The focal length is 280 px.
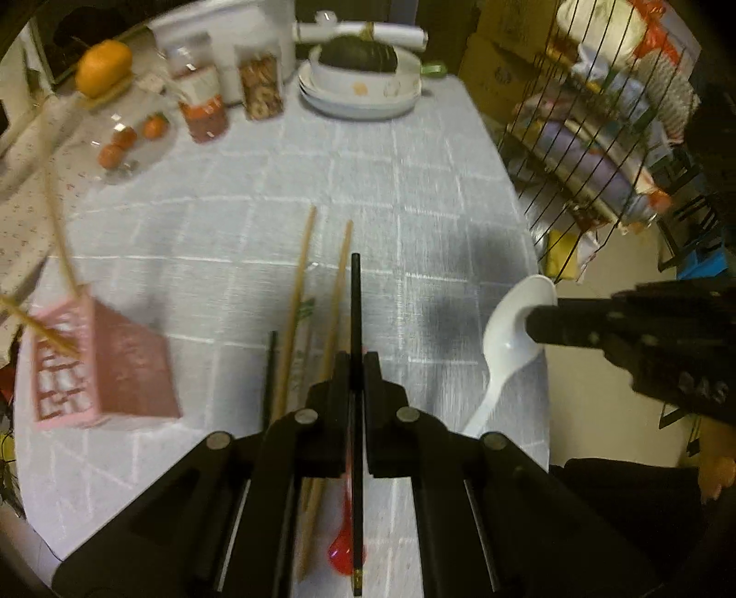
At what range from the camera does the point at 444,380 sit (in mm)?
202

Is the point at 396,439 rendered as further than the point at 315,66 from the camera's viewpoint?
No

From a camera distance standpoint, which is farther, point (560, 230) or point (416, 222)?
point (560, 230)

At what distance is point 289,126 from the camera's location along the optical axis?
0.31m

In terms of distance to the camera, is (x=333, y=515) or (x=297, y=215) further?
(x=297, y=215)

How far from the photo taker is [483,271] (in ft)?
0.81

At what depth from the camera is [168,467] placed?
6.04 inches

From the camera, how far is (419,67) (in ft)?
0.94

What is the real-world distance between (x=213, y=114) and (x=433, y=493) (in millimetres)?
392

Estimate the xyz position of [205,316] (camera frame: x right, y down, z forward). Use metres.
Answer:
(-0.123, 0.021, 0.208)

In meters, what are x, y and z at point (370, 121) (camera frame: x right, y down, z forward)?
(0.021, -0.223, 0.327)

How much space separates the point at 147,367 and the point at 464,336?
0.800 feet

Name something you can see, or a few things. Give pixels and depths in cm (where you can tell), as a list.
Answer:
- pink holder [119,368]: 11.8 cm
- worktop [413,175]: 28.9 cm
- red spoon [342,552]
- black chopstick [354,299]

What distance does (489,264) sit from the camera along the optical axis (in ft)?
0.82

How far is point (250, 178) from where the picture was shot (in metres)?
0.27

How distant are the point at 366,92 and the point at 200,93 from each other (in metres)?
0.20

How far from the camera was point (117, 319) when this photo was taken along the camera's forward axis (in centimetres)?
13.1

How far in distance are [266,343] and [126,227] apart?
0.22 metres
